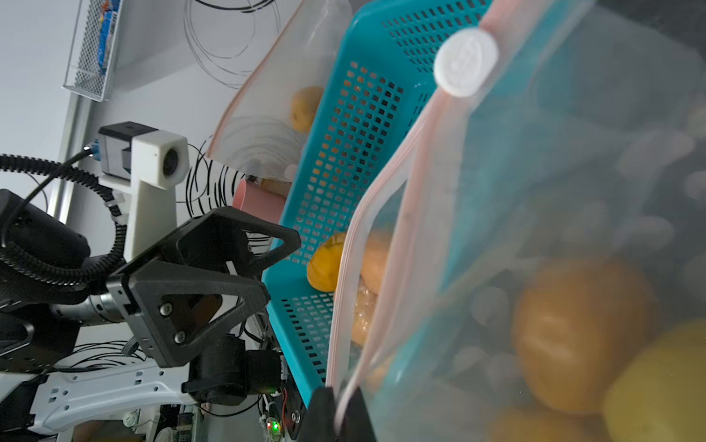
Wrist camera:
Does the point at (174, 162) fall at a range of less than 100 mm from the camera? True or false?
False

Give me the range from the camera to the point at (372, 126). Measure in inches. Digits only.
16.1

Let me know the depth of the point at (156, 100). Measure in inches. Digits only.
23.1

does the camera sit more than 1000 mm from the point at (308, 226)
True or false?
False

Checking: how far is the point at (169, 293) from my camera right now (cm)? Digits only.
18.9

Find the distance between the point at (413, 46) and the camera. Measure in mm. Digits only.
338

